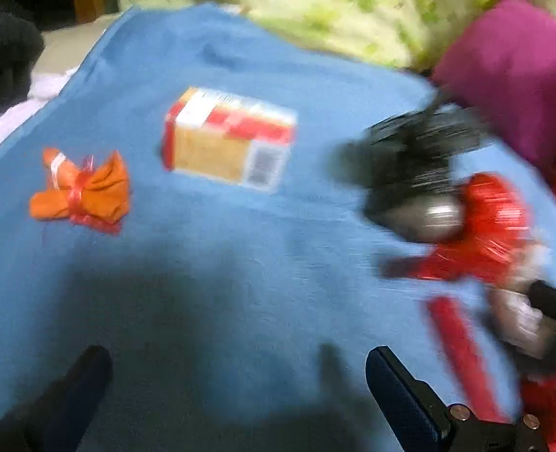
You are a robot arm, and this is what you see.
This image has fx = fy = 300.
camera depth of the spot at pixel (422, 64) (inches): 26.4
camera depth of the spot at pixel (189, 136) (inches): 7.0
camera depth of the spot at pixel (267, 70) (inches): 15.4
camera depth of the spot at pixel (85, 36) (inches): 17.0
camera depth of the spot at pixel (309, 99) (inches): 12.8
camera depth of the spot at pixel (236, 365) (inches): 4.6
